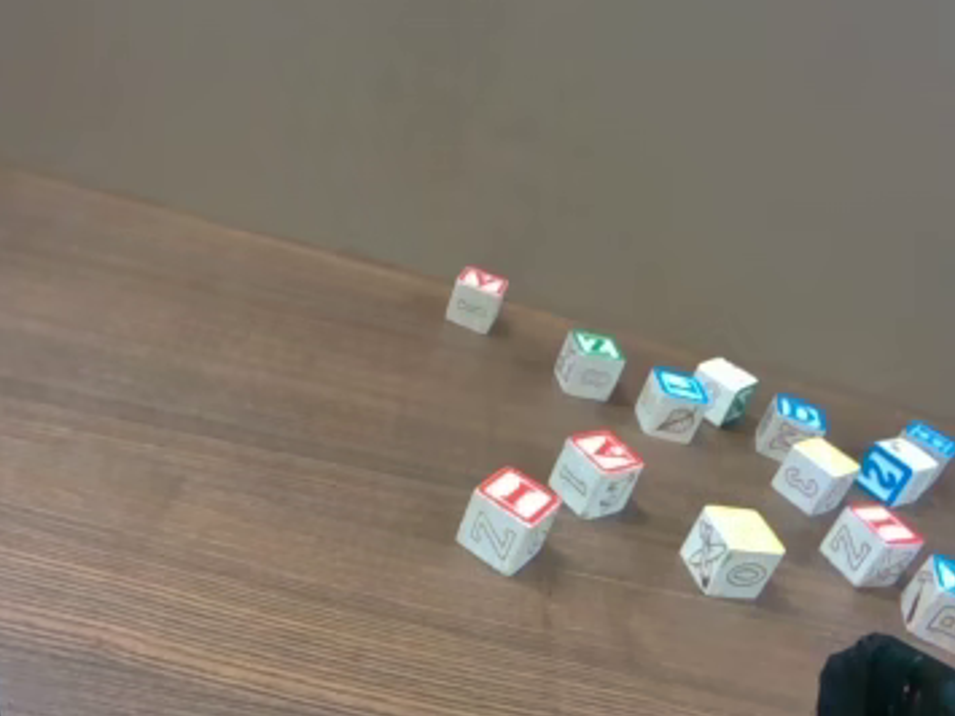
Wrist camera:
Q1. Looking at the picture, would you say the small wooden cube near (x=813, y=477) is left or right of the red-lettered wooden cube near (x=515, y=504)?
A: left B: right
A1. B

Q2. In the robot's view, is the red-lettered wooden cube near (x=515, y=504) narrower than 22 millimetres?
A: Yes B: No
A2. B

